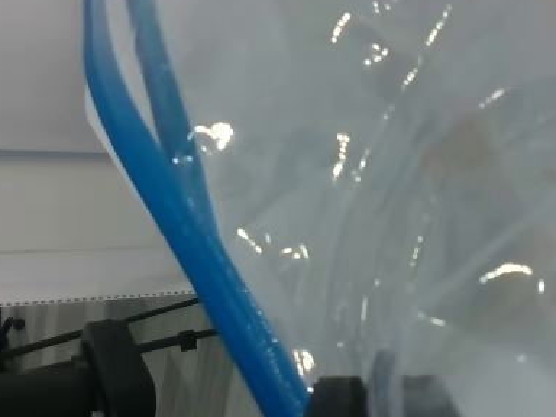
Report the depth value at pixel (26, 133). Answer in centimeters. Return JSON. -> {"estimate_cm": 95.8}
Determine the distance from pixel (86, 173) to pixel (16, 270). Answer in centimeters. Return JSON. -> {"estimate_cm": 20.8}
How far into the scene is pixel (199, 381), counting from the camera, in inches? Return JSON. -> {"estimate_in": 96.4}
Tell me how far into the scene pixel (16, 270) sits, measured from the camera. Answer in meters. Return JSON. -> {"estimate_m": 1.491}
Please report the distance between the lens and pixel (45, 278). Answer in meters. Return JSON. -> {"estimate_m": 1.511}
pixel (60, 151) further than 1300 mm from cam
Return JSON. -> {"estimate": false}
